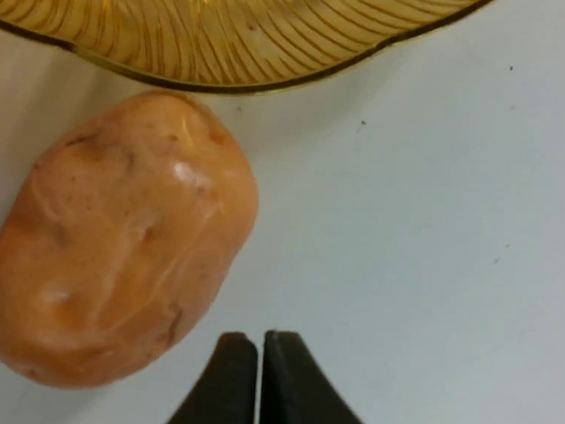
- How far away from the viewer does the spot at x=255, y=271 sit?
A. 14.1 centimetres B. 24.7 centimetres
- B
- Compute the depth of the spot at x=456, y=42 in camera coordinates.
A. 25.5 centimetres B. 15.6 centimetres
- A
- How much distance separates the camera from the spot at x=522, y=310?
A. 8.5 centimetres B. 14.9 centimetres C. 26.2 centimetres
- C
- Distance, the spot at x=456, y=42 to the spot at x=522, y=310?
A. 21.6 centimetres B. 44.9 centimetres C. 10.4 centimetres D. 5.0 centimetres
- C
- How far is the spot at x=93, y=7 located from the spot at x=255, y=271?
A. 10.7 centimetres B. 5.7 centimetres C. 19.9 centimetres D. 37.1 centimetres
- A
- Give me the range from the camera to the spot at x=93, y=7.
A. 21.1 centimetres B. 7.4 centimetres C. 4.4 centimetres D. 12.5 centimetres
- A
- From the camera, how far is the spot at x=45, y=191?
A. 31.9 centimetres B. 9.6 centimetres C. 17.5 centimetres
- C
